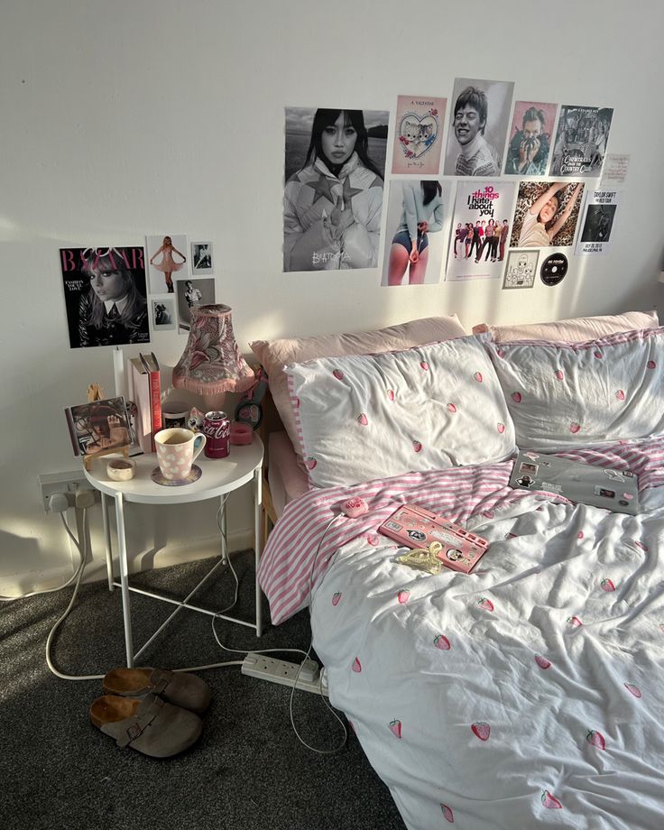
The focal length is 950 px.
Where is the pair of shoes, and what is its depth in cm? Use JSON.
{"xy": [152, 710], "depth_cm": 238.8}
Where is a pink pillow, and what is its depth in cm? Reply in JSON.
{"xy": [341, 348], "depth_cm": 273.8}
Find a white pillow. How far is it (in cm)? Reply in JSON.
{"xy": [400, 412], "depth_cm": 256.7}
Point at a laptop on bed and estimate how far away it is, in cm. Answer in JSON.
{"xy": [577, 482], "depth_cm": 258.8}
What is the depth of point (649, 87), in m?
2.954
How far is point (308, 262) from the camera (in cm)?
274.3
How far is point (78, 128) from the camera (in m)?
2.380
